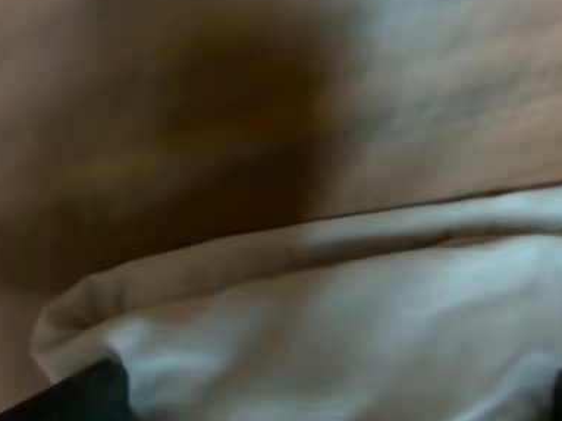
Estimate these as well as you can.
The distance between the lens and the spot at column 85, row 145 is 10.2 cm.
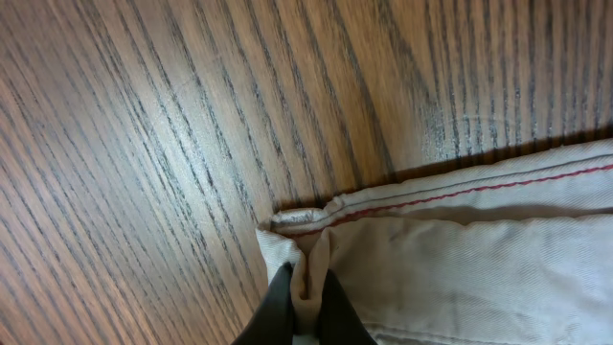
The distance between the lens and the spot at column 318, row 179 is 9.3 cm.
